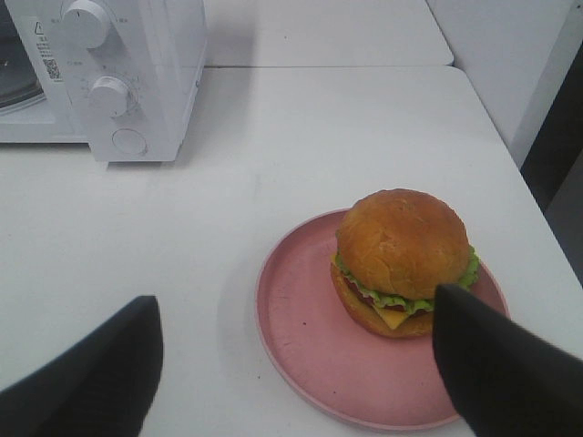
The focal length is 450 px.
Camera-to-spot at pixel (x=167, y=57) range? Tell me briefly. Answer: 47.6 cm, roughly.
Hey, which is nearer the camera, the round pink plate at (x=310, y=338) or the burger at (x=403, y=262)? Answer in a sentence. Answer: The burger is the nearer one.
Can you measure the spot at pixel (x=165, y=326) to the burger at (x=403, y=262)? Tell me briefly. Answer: ~21.1 cm
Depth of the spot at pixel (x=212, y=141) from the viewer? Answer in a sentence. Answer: I'd estimate 57.1 cm.
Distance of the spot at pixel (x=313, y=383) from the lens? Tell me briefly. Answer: 35.6 cm from the camera.
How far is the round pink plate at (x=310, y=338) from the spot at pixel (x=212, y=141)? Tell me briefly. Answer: About 29.1 cm apart.
